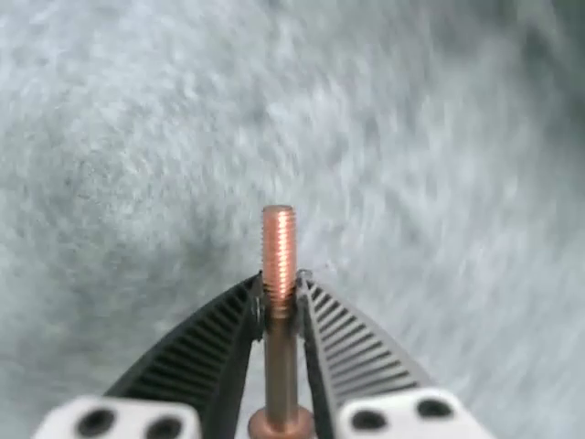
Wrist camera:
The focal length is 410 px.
further back: the spot at pixel column 524, row 365 or the spot at pixel column 280, row 286 = the spot at pixel column 524, row 365
further back: the spot at pixel column 91, row 275 or the spot at pixel column 414, row 145 = the spot at pixel column 91, row 275
further back: the spot at pixel column 5, row 408 or the spot at pixel column 327, row 52 = the spot at pixel column 5, row 408
the spot at pixel column 492, row 390 depth value = 7.2 in
3D dist the spot at pixel column 280, row 286 to the spot at pixel column 5, row 408 = 9.1 in
